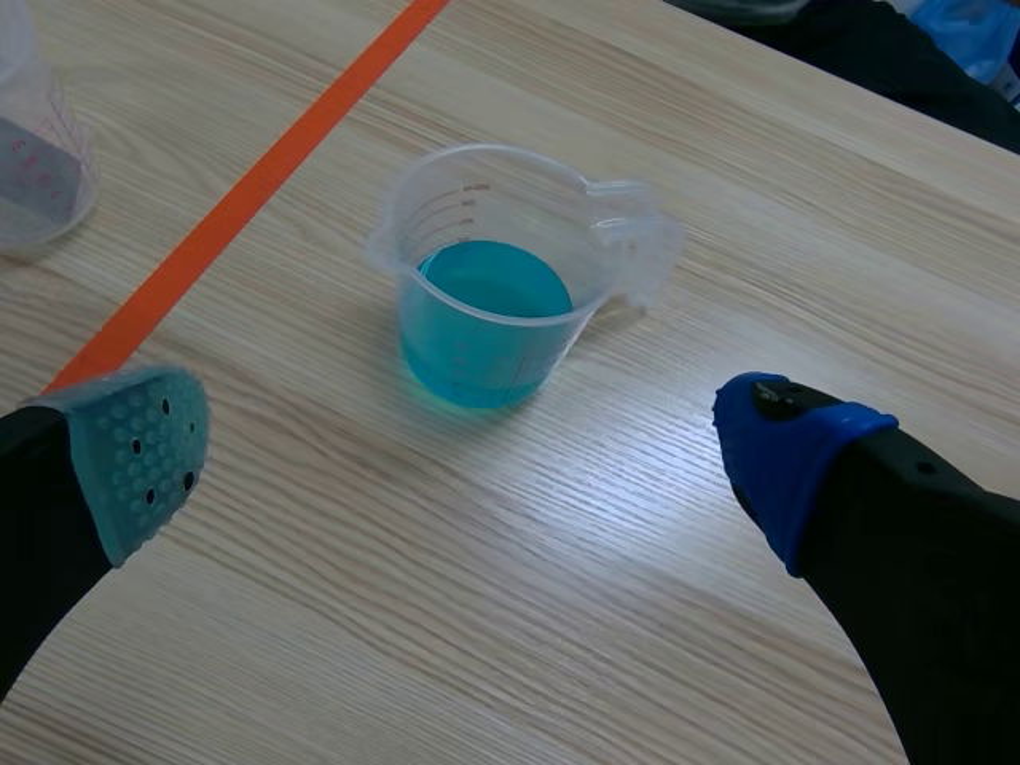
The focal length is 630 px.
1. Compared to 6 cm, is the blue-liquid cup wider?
yes
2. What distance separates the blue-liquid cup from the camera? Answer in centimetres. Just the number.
29.0
